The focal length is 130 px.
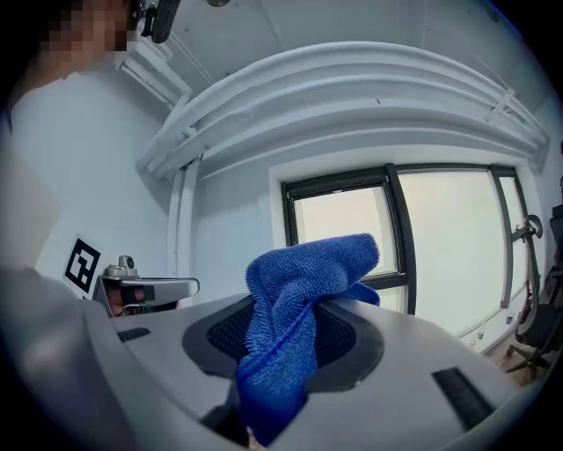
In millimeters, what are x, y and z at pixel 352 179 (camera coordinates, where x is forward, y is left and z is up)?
(974, -557, 367)

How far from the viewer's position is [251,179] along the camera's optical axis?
94.2 centimetres

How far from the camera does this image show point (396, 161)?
82.8cm

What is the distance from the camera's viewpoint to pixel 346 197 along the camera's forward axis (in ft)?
3.494

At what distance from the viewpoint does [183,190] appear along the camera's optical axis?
2.854 feet

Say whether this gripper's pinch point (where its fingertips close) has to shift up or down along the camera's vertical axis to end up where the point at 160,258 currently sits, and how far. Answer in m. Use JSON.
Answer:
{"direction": "down", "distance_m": 0.246}

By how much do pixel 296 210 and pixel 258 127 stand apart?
0.725m

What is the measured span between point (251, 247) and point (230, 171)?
0.665 meters

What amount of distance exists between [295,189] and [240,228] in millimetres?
556

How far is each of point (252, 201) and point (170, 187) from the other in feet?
3.129

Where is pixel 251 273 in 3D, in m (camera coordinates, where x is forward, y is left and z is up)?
(0.097, 0.024, -0.037)

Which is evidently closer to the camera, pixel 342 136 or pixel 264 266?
pixel 264 266

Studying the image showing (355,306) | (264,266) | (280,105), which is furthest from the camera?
(280,105)

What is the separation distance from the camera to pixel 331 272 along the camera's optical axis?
82mm

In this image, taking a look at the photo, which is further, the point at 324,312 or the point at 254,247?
the point at 254,247

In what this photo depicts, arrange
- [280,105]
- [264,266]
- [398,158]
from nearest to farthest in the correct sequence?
[264,266] < [280,105] < [398,158]

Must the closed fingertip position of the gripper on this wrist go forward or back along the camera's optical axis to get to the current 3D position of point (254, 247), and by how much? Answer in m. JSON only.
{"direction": "forward", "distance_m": 0.741}

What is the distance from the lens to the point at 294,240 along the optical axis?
106.0cm

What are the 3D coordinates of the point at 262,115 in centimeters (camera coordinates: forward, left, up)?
(64.0, 12.0, 62.9)

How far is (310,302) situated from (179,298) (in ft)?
0.597

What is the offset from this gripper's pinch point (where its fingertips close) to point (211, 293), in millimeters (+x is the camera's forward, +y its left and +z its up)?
(811, 564, -497)

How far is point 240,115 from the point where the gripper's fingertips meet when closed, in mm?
923

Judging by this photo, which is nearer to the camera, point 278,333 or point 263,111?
point 278,333

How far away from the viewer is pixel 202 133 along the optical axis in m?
0.719

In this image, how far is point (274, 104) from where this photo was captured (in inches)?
23.74

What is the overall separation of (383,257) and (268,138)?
4.200 feet

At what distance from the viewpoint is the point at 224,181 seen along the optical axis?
1035 mm
